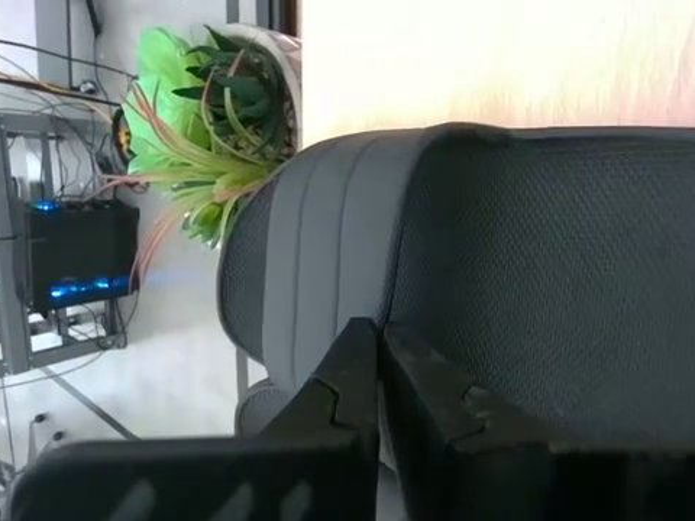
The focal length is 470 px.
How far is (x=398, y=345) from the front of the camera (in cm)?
9.2

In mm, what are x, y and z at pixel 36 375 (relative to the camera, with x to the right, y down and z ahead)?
(-2337, 866, 3459)

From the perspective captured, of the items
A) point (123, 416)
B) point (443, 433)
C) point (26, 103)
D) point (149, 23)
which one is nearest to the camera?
point (443, 433)

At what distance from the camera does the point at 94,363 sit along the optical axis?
290.9 centimetres

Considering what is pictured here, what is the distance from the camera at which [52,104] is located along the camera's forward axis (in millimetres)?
2318

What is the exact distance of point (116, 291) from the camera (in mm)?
2351

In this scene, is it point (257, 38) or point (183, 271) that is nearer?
point (257, 38)

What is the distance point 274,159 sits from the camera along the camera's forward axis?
0.823 ft

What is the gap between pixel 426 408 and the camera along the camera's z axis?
69 mm

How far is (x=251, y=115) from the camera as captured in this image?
0.793 ft

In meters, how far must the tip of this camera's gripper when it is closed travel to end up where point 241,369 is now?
1.98

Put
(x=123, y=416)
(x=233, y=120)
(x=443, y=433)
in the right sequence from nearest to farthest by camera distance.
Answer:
(x=443, y=433) → (x=233, y=120) → (x=123, y=416)

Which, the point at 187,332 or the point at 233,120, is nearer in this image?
the point at 233,120

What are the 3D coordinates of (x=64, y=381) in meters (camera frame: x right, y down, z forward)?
(-2.002, 0.855, 3.257)

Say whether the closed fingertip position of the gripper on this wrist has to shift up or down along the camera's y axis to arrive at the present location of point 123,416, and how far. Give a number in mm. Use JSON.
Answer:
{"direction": "down", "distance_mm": 902}

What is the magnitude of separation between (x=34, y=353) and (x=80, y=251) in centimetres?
57.8

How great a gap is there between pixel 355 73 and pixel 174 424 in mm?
2548

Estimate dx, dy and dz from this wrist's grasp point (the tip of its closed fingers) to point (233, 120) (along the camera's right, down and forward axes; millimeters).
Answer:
(-67, -91, 127)

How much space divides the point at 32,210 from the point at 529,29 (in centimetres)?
236.5

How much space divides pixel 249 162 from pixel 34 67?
2.91 m

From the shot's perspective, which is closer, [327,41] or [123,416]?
[327,41]

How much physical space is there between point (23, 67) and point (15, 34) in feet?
0.66

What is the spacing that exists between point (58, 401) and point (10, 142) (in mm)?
2009

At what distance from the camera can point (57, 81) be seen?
2.36 m

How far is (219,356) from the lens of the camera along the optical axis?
6.787 feet

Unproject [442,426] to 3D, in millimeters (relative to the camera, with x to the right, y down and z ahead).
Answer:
(13, 22, 63)

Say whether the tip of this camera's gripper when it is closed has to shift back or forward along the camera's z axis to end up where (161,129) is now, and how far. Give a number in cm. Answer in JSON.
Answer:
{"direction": "forward", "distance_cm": 11.2}
